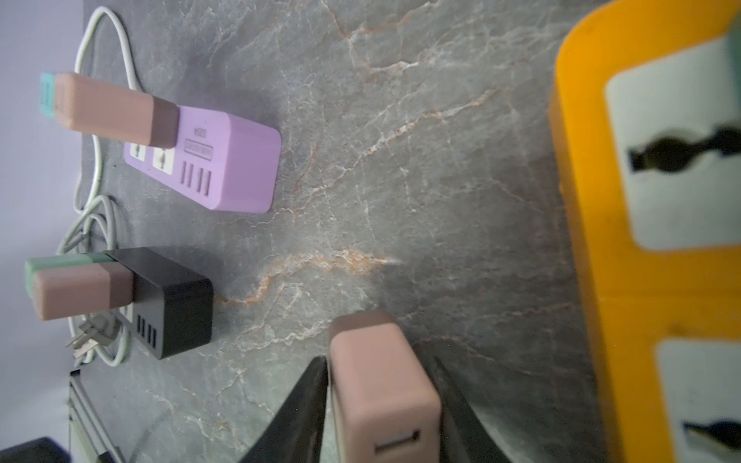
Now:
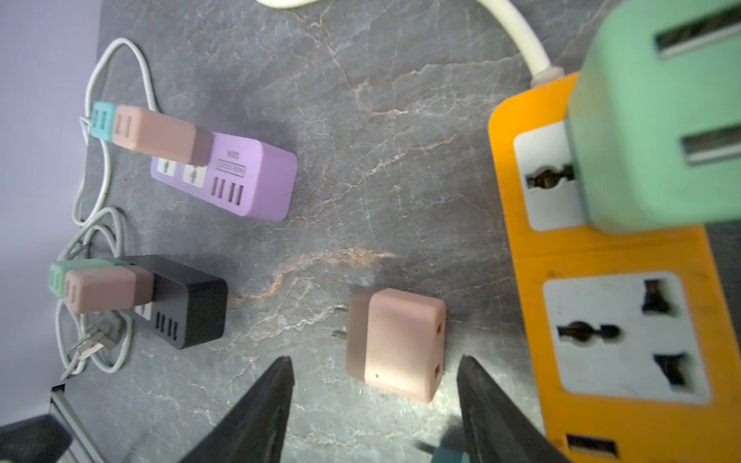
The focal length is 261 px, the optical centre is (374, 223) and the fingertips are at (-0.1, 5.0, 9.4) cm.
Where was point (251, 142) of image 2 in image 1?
[219, 116]
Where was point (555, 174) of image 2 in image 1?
[684, 146]
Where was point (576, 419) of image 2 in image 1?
out of view
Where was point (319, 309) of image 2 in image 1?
[309, 323]
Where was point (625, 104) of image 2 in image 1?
out of view
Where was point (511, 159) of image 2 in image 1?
[599, 120]
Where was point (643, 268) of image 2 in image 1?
out of view
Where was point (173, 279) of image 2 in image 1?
[150, 280]
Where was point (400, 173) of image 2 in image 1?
[408, 151]
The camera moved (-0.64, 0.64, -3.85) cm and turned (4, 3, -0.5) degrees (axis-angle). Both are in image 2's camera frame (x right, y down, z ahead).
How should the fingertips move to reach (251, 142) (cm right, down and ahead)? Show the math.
In image 1: (219, 116)
Lens distortion: small
Corrected for the turn = (219, 116) rotated by (-4, -3, 0.5) degrees = (205, 132)
Shift in x = 205 - 251 = -46 px
Pixels from centre = 205 - 374 = -169 px
Depth = (focal length * move right - pixels from centre * move ahead) / shift = (261 * (-0.64) - (-169) * (-3.85)) / (-46) = (-167.04 - 650.65) / (-46) = -817.69 / (-46) = 17.8 cm
Right of the camera ~ -8.4 cm
Down from the camera ~ -5.2 cm
Offset = (right, down, depth) - fingertips = (-8.4, -5.2, 17.8) - (-0.1, 5.0, 9.4) = (-8.3, -10.2, 8.4) cm
Would the fingertips close on that exact spot? no
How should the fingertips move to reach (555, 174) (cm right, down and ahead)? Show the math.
In image 1: (684, 146)
Lens distortion: small
Corrected for the turn = (684, 146) rotated by (-4, -3, 0.5) degrees = (649, 172)
Shift in x = 649 - 555 = 94 px
Pixels from centre = 649 - 374 = 275 px
Depth = (focal length * move right - pixels from centre * move ahead) / shift = (261 * (-0.64) - 275 * (-3.85)) / 94 = (-167.04 - (-1058.75)) / 94 = 891.71 / 94 = 9.5 cm
Right of the camera ~ 6.6 cm
Down from the camera ~ -1.6 cm
Offset = (right, down, depth) - fingertips = (6.6, -1.6, 9.5) - (-0.1, 5.0, 9.4) = (6.7, -6.6, 0.1) cm
Would the fingertips close on that exact spot? no
